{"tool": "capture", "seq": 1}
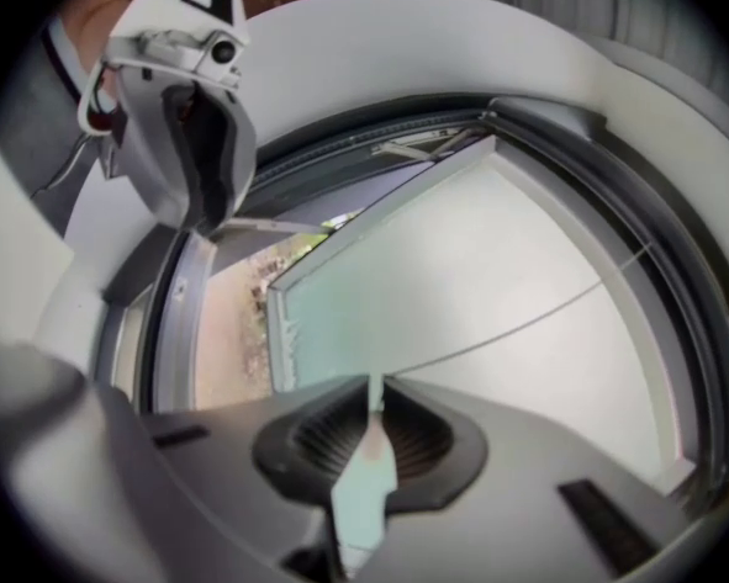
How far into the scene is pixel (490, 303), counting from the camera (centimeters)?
27.5

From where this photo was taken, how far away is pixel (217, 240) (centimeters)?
42.1

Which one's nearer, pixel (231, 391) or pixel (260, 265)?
pixel (231, 391)

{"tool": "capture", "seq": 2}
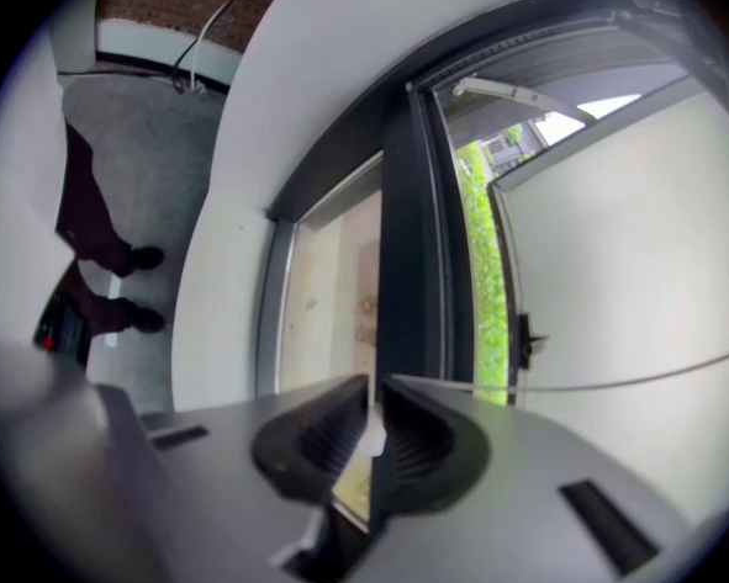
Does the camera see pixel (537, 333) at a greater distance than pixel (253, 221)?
No.

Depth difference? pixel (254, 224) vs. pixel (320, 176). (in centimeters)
18.0

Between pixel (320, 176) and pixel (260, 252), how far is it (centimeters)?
38.2

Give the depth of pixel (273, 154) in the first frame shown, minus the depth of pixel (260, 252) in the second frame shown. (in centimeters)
-37.7

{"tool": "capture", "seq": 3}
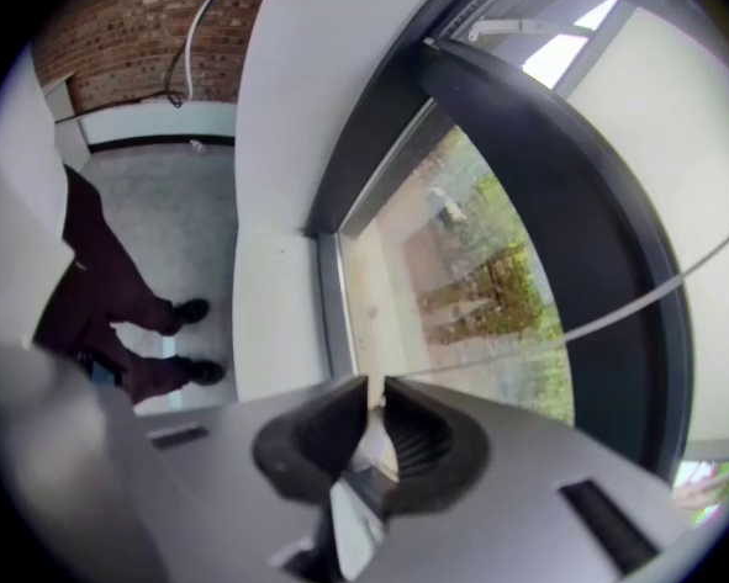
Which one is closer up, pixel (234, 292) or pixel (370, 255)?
pixel (234, 292)

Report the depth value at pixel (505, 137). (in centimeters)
11.6

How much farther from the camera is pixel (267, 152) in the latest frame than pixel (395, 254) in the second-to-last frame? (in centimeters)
18.5

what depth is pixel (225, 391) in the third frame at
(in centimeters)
68.4

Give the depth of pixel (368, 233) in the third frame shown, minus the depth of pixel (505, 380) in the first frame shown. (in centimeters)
47.4

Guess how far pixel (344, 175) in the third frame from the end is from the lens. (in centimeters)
37.6

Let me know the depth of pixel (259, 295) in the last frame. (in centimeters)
58.0

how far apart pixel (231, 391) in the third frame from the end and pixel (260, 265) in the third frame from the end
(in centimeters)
138.2

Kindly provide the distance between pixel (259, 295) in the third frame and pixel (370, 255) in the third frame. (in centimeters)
42.5

